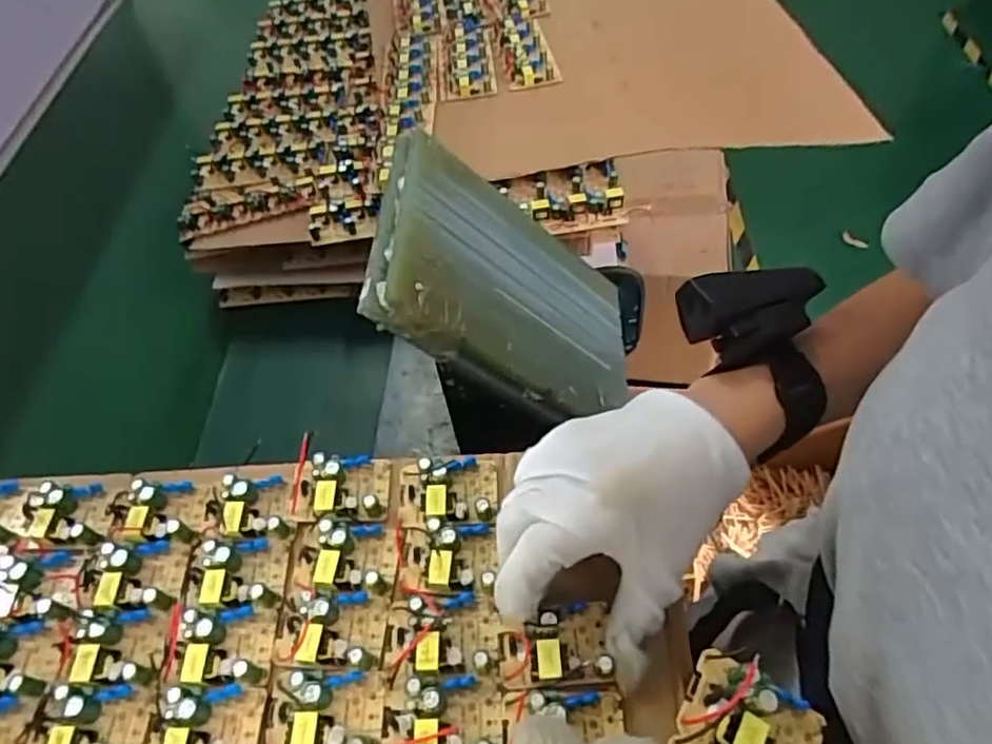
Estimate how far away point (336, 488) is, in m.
0.352
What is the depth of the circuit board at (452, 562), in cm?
33.2
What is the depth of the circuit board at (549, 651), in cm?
30.8
